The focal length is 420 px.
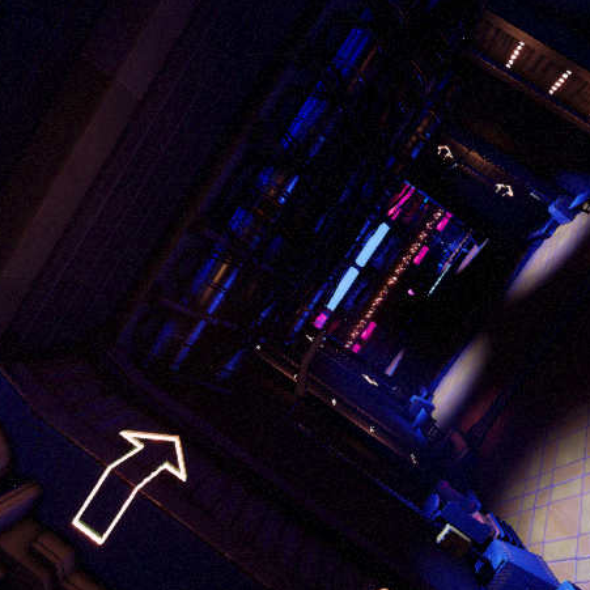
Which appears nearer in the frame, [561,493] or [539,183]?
[561,493]

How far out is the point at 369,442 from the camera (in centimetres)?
1304

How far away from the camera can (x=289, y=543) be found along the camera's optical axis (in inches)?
236

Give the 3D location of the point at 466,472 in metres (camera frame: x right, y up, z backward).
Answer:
(5.40, -5.61, -12.53)

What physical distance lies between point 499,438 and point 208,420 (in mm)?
9029

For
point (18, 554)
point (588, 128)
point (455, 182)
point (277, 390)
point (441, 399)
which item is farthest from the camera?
point (455, 182)

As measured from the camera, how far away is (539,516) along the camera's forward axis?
28.0ft

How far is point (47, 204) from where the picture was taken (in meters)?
4.84

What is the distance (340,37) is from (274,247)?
4.41 m

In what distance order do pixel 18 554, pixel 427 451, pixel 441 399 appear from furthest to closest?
pixel 441 399, pixel 427 451, pixel 18 554

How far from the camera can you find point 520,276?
2071cm

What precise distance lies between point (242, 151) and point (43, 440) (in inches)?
216

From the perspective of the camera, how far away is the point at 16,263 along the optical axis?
493 centimetres

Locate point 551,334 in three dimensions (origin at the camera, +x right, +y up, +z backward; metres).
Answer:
(8.50, -1.33, -13.36)

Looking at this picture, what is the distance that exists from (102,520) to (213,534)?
1.35 m

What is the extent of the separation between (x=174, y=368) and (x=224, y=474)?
2.95 meters

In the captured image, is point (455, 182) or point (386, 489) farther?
point (455, 182)

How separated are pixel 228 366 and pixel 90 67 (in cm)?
664

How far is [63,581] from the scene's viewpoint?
4.71 meters

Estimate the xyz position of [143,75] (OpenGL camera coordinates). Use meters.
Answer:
(-1.69, 2.44, -4.97)

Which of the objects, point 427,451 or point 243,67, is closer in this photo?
point 243,67

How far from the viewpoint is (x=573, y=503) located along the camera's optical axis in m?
7.91

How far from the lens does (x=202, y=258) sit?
920cm
